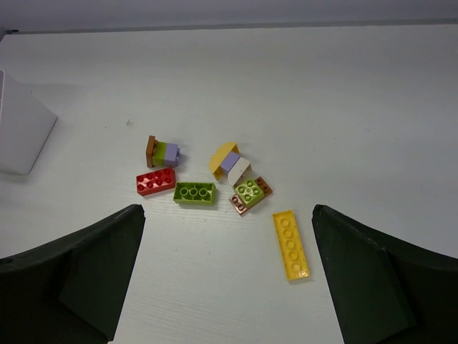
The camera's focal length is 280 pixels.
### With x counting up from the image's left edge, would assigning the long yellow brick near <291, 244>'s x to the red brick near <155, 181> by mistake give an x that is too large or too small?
too large

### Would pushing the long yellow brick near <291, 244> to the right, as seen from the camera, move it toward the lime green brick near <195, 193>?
no

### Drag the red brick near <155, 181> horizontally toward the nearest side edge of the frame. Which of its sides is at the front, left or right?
left

